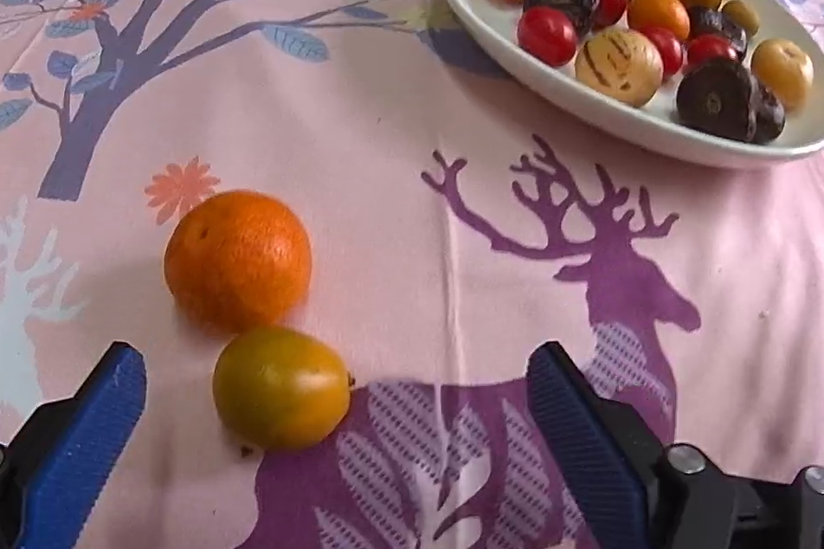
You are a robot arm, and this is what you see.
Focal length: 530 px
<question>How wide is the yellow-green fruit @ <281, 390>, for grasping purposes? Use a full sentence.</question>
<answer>In reality, the yellow-green fruit @ <281, 390> is 0.036 meters wide.</answer>
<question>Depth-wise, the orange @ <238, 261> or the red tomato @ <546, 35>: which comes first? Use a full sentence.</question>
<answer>Of the orange @ <238, 261> and the red tomato @ <546, 35>, the camera is closer to the orange.</answer>
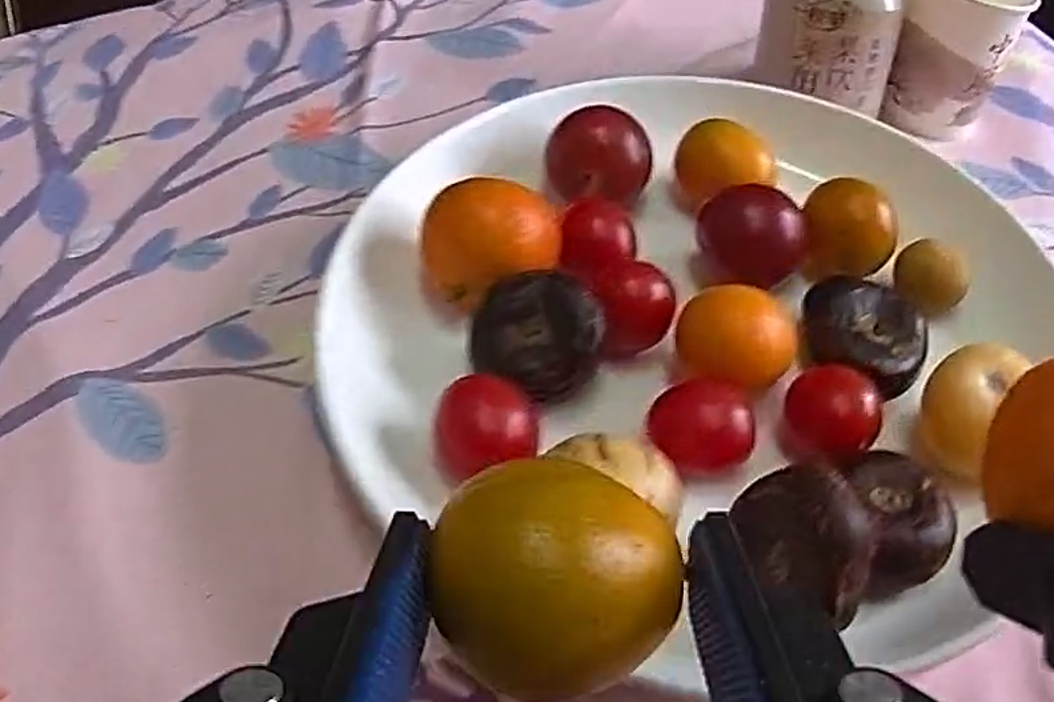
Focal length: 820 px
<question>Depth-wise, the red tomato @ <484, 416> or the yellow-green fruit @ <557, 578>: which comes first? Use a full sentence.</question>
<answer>Of the red tomato @ <484, 416> and the yellow-green fruit @ <557, 578>, the camera is closer to the yellow-green fruit.</answer>
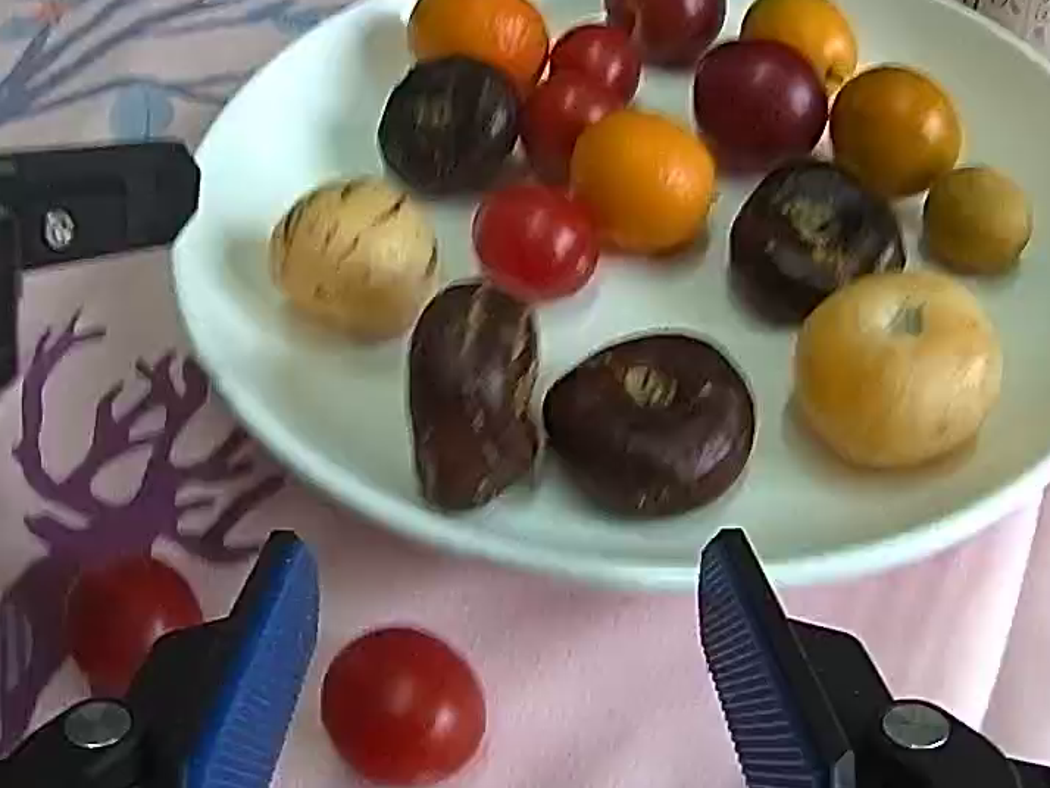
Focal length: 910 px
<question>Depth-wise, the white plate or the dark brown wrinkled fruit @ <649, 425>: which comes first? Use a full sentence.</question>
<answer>Of the white plate and the dark brown wrinkled fruit @ <649, 425>, the camera is closer to the dark brown wrinkled fruit.</answer>
